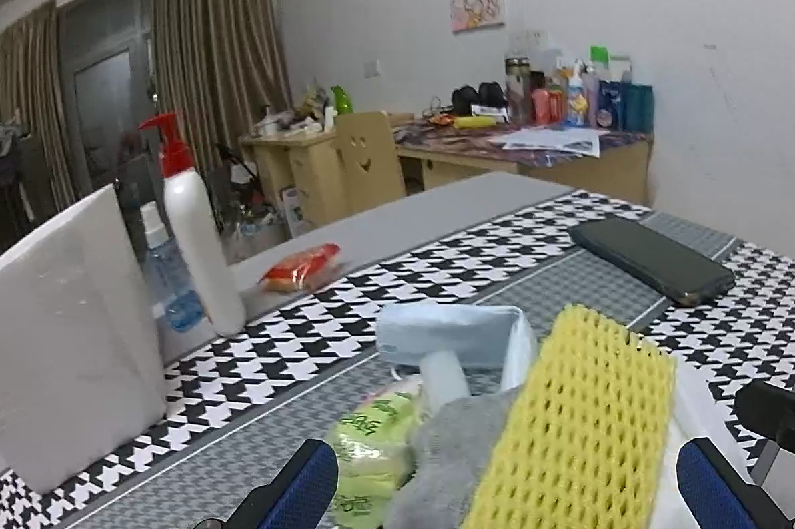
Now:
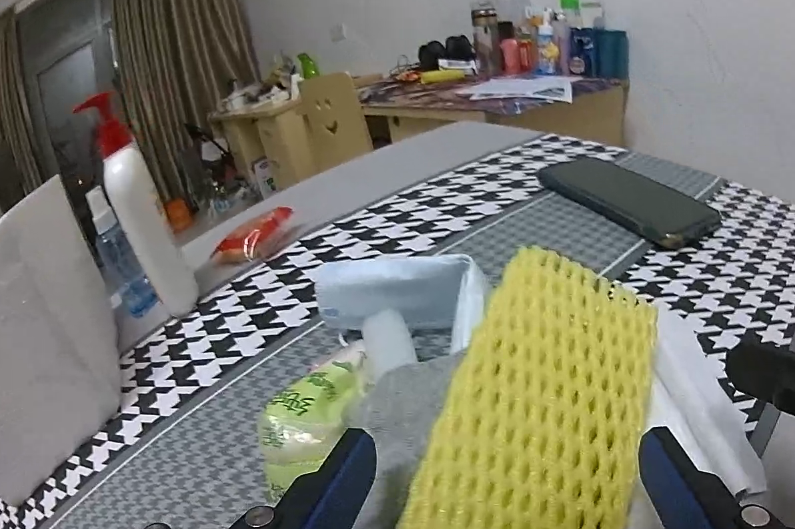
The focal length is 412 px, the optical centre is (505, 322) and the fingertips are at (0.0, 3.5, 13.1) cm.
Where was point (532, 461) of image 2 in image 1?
[574, 478]
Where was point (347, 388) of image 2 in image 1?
[407, 415]
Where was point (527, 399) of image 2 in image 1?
[571, 429]
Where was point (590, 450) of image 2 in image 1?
[619, 472]
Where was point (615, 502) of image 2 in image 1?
[638, 514]
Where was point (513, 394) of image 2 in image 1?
[560, 425]
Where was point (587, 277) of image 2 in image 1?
[620, 332]
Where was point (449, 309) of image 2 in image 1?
[500, 353]
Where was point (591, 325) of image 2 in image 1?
[622, 372]
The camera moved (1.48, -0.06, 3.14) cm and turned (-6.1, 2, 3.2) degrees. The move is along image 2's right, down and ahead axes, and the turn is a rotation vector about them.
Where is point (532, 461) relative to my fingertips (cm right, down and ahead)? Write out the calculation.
In image 1: (574, 478)
Lens distortion: too large to triangulate
Depth by eye ≈ 11.5 cm
Right of the camera ≈ 0.8 cm
Down from the camera ≈ 4.1 cm
From the fingertips = (right, down, depth) − fingertips = (0.8, 4.1, 11.5) − (0.0, 3.5, 13.1) = (0.8, 0.6, -1.6) cm
Between the fingers? yes
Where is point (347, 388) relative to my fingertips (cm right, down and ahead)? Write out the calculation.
In image 1: (407, 415)
Lens distortion: too large to triangulate
Depth by eye ≈ 16.2 cm
Right of the camera ≈ -6.7 cm
Down from the camera ≈ 2.8 cm
From the fingertips = (right, down, depth) − fingertips = (-6.7, 2.8, 16.2) − (0.0, 3.5, 13.1) = (-6.7, -0.7, 3.1) cm
Between the fingers? no
